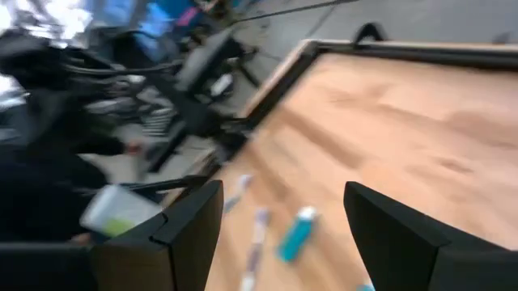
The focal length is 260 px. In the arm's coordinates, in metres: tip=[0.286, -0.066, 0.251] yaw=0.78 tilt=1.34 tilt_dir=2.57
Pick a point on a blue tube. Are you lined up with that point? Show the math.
Blue tube: pixel (295, 234)
Going straight down, the gripper lands: below the image
Offset right in the image ≈ -0.161 m
Offset up in the image ≈ 0.165 m
Image right, in the arm's axes = (cos(yaw), sin(yaw)) = (cos(0.78), sin(0.78)) = (0.711, 0.703)
Image up, in the arm's axes = (-sin(yaw), cos(yaw)) = (-0.703, 0.711)
Move = offset right × image right + offset up × image up = -0.161 × (0.711, 0.703) + 0.165 × (-0.703, 0.711) = (-0.230, 0.004) m
Target = tip + move = (0.286, -0.066) + (-0.230, 0.004) = (0.056, -0.062) m
Distance to move = √((-0.230)² + 0.004²) = 0.230 m
Lined up (within 0.02 m)? 0.230 ≥ 0.02, so no
